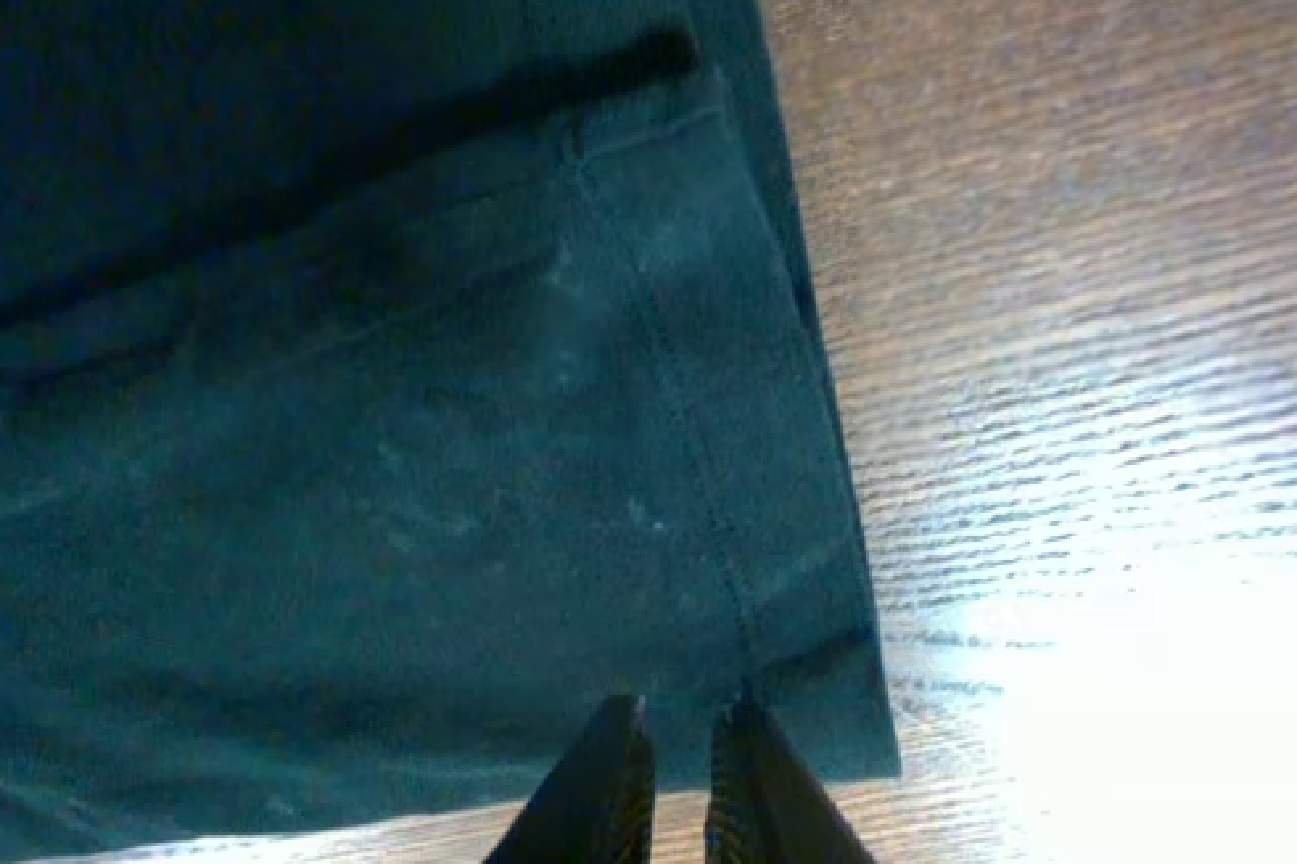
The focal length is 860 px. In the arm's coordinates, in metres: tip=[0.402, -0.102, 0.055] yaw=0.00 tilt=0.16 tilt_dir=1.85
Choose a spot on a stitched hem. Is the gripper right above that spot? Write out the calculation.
Stitched hem: at (727, 432)
Going straight down, the gripper lands at: (696, 516)
Offset right in the picture: about 0.005 m
Offset up in the picture: about 0.016 m
Picture right, in the arm's axes = (cos(yaw), sin(yaw)) = (cos(0.00), sin(0.00)) = (1.000, 0.000)
Picture up, in the arm's axes = (-sin(yaw), cos(yaw)) = (0.000, 1.000)
Move = offset right * picture right + offset up * picture up = 0.005 * (1.000, 0.000) + 0.016 * (0.000, 1.000) = (0.005, 0.016) m
New position = tip + move = (0.402, -0.102) + (0.005, 0.016) = (0.407, -0.086) m
Distance to move = sqrt(0.005^2 + 0.016^2) = 0.017 m
Lined up (within 0.02 m)? 0.017 < 0.02, so yes
